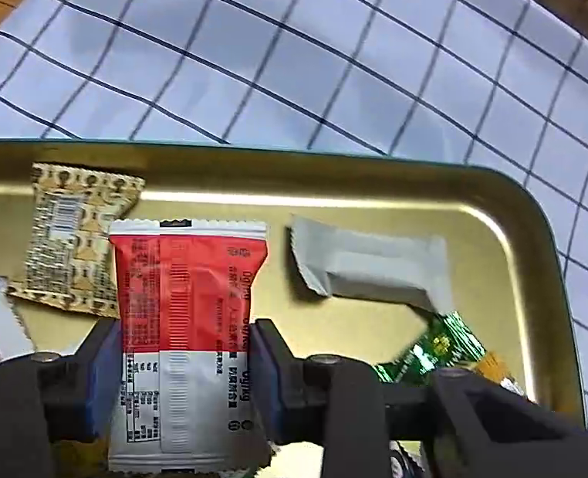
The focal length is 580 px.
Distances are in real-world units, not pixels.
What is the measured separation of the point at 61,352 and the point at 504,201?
0.227 meters

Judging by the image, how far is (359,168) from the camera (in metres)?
0.271

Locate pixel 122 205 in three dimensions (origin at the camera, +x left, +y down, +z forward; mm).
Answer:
(76, -15, 249)

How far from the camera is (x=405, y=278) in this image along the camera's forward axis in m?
0.260

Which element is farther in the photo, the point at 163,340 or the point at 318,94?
the point at 318,94

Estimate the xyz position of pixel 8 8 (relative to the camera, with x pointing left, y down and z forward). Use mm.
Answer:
(374, -308, 655)

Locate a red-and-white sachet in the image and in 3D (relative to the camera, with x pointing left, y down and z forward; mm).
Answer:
[185, 305], at (28, 17, 147)

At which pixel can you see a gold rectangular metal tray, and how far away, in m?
(542, 235), 0.274 m

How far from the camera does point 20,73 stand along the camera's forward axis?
0.278 metres

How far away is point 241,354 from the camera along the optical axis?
145 millimetres

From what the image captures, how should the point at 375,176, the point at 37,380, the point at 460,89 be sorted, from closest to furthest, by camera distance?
the point at 37,380 < the point at 375,176 < the point at 460,89

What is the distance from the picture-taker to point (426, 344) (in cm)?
25.7

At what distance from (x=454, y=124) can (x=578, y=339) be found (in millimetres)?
138

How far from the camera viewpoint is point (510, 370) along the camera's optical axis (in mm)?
272

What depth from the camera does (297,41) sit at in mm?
287

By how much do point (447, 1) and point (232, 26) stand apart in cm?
12.5

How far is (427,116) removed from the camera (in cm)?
30.0

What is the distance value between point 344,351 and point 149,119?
0.150 meters

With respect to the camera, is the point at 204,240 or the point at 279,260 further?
the point at 279,260
